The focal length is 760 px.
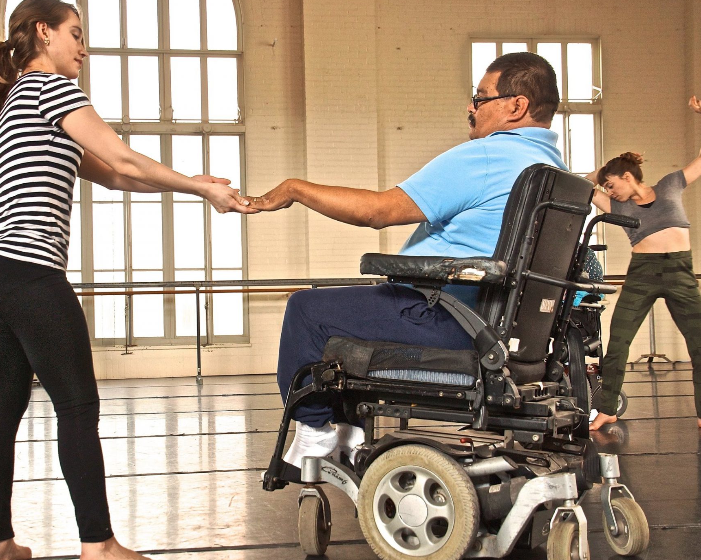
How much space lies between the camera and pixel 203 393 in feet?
20.3

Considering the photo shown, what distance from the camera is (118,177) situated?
2.11 m

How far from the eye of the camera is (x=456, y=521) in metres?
1.65

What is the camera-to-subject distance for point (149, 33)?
828cm

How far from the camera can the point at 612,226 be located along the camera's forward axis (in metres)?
8.45

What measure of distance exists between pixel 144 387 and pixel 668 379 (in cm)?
458

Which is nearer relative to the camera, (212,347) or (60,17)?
(60,17)

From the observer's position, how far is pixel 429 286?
5.72 feet

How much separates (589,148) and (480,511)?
25.6 feet

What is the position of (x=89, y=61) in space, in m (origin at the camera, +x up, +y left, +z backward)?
(2.35, 2.80, -8.18)

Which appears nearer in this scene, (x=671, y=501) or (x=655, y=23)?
(x=671, y=501)

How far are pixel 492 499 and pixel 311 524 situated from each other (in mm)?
461

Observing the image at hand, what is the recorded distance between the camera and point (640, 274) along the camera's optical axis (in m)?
4.03

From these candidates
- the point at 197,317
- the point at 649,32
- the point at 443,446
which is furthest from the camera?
the point at 649,32

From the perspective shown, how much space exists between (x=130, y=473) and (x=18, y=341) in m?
1.38

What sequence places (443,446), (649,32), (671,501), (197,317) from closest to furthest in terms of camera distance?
(443,446), (671,501), (197,317), (649,32)

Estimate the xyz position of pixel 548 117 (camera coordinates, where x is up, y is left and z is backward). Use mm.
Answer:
(436, -529, -2031)

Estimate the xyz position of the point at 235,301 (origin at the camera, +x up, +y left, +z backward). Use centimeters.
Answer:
(-24, 125, -831)

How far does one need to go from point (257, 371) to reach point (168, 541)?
242 inches

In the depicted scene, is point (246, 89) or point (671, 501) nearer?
point (671, 501)

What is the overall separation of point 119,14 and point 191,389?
14.1ft

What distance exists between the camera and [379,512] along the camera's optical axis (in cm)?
176

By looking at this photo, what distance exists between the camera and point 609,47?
345 inches
